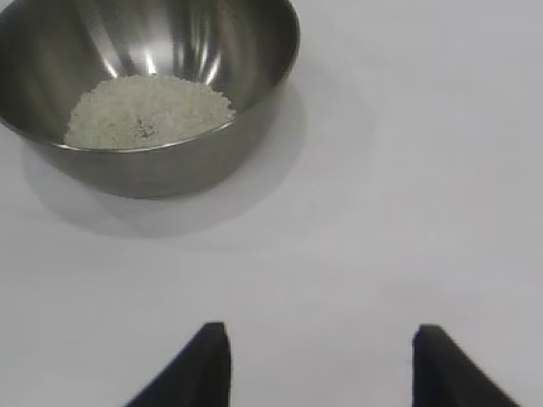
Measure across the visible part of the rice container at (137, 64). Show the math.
Actual span ≈ 16.0 cm
Edge pixels: (2, 12), (273, 118)
Span in pixels = √((273 − 2)² + (118 − 12)²) = 291 px
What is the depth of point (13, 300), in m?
0.300
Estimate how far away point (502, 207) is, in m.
0.332
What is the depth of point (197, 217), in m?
0.331
